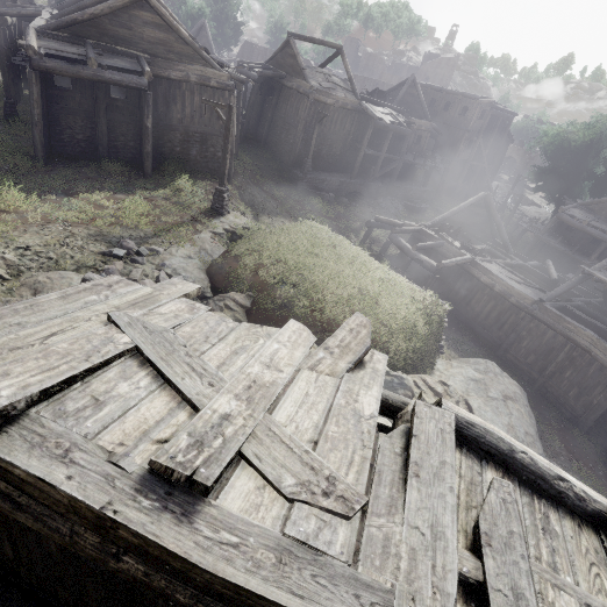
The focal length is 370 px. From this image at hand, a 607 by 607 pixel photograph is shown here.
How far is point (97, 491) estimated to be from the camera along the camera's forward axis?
7.73ft

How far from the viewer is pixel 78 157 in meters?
20.0

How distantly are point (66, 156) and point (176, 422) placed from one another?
22171mm

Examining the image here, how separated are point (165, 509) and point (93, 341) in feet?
6.38

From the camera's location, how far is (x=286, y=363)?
4270 millimetres

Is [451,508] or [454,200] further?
[454,200]

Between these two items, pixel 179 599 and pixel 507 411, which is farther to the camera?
pixel 507 411

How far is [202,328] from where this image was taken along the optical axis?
4581 millimetres

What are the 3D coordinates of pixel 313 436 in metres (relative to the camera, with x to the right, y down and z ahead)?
(0.09, 1.21, 3.31)

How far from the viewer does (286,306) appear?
534 inches

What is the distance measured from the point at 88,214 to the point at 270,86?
2500 centimetres

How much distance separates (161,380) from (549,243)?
38584 mm

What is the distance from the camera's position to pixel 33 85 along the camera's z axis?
642 inches

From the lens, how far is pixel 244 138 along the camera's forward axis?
110 feet

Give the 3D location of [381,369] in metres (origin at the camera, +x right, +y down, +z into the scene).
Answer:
(1.03, 0.87, 4.83)

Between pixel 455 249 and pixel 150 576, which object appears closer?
pixel 150 576

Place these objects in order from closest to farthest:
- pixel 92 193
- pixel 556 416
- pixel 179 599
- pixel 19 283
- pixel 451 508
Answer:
pixel 179 599 → pixel 451 508 → pixel 19 283 → pixel 92 193 → pixel 556 416

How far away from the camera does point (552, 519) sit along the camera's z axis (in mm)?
3369

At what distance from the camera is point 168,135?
70.5 feet

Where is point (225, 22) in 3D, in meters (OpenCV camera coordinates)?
(-14.39, -51.39, 70.43)

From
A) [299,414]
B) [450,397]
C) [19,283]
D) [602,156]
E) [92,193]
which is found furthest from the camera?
[602,156]

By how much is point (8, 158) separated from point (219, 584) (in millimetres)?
20986

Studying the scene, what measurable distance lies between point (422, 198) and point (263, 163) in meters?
16.4
